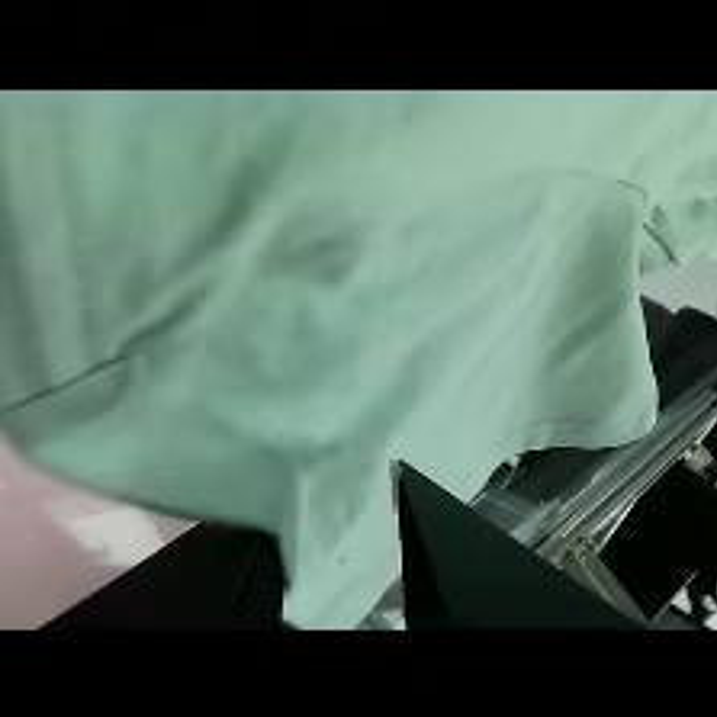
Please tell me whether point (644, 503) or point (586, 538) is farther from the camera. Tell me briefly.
Point (644, 503) is further away.
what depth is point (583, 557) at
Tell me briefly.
It's 58.2 centimetres away.
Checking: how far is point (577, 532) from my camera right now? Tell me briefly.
I'd estimate 56.4 centimetres.
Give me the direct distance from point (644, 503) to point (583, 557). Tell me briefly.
Around 14.8 centimetres, point to point.
